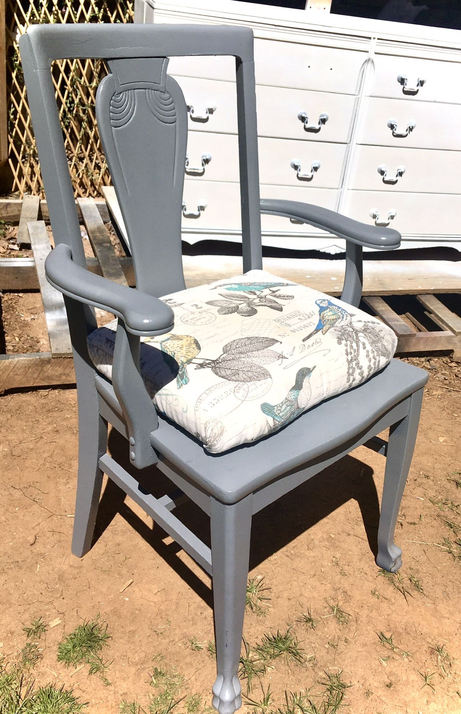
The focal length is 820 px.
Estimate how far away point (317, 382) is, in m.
1.395
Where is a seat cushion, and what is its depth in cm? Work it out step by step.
Position in the image: (252, 356)
Opposite edges: (105, 375), (396, 338)
Size in pixels = sqrt((396 - 105)**2 + (375 - 338)**2) = 293 px
Real size ~ 51.0 cm
Depth = focal length * real size / size in pixels = 820 * 51.0 / 293 = 142.7 cm
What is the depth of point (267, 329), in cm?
146.1
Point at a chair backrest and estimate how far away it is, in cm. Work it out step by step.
Position in the image: (140, 134)
Opposite edges: (103, 24), (183, 285)
Size in pixels = sqrt((183 - 103)**2 + (285 - 24)**2) = 273 px
Real size ~ 51.6 cm
Depth = focal length * real size / size in pixels = 820 * 51.6 / 273 = 155.0 cm
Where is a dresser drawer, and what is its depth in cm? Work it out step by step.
Position in the image: (270, 111)
Opposite edges: (186, 100), (350, 119)
Size in pixels = sqrt((350 - 186)**2 + (119 - 100)**2) = 165 px
Real size ~ 49.6 cm
Depth = focal length * real size / size in pixels = 820 * 49.6 / 165 = 246.5 cm
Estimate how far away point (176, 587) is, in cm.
168.7
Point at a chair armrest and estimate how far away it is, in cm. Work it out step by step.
Position in the image: (335, 224)
Opposite edges: (262, 201), (399, 244)
Size in pixels = sqrt((399 - 262)**2 + (244 - 201)**2) = 144 px
Real size ~ 28.4 cm
Depth = focal length * real size / size in pixels = 820 * 28.4 / 144 = 161.7 cm
